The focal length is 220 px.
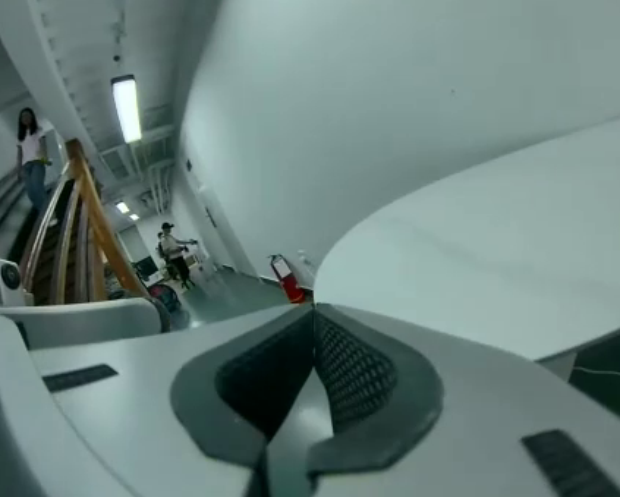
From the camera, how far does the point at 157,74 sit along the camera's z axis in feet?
5.063

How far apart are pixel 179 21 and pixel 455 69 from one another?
206.8 centimetres

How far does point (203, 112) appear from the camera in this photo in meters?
1.616

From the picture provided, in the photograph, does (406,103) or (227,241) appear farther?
(227,241)

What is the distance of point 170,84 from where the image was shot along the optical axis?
1817mm

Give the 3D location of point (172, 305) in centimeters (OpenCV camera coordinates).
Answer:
(-215.5, 97.0, 326.7)

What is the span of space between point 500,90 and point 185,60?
2302 millimetres

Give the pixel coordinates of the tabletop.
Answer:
(588, 241)

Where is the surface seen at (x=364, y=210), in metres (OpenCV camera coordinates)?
(0.241, -0.165, 0.954)

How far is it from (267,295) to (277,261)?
85.8 cm

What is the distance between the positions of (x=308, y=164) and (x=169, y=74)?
2.090 meters

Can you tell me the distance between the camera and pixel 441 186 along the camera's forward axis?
48.3cm

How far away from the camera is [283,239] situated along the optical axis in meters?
1.731

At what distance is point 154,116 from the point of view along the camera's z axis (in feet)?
7.369

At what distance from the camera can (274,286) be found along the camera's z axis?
8.670ft

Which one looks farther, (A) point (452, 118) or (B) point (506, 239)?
(A) point (452, 118)

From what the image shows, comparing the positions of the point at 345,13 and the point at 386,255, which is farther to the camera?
the point at 345,13

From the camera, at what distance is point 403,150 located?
0.655 meters
